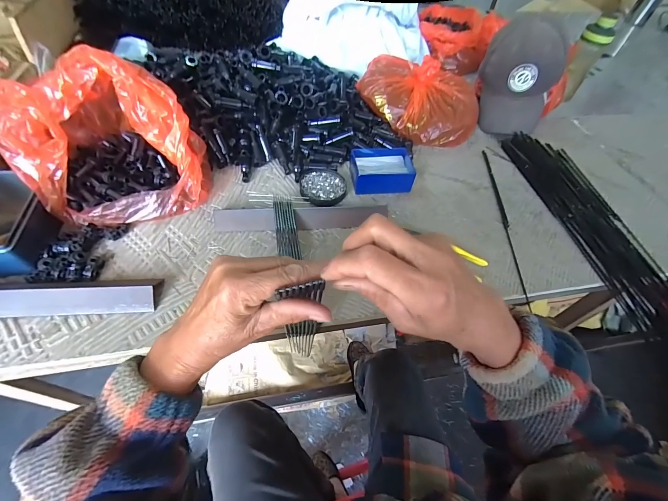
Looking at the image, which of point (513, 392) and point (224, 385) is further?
point (224, 385)

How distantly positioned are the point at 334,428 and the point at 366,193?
85.4 cm

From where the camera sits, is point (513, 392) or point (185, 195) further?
point (185, 195)

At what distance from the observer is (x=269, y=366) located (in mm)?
1039

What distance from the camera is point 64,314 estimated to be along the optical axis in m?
0.406

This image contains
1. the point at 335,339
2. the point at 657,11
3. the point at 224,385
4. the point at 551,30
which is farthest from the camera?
the point at 657,11

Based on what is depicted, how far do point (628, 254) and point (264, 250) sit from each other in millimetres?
628

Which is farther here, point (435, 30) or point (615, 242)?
point (435, 30)

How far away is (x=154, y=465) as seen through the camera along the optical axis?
0.205 meters

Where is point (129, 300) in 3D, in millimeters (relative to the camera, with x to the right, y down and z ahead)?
(-263, 64, 406)

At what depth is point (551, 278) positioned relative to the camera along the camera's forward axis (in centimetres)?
49.3

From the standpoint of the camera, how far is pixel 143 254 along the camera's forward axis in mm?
469

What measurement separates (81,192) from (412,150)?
61.5 centimetres

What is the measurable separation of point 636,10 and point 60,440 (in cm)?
257.5

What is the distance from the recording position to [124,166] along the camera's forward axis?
0.524m

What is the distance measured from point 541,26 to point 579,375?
762mm

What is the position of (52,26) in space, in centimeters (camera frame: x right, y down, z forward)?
(-57.1, -45.5, 64.5)

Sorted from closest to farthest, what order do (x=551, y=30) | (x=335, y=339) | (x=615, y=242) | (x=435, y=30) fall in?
(x=615, y=242) → (x=551, y=30) → (x=435, y=30) → (x=335, y=339)

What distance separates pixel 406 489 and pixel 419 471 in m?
0.033

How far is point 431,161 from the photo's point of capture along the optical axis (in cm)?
66.5

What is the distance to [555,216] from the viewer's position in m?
0.584

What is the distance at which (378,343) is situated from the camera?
117.7 cm

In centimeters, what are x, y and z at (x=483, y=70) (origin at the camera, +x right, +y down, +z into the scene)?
(37.2, -44.4, 75.5)
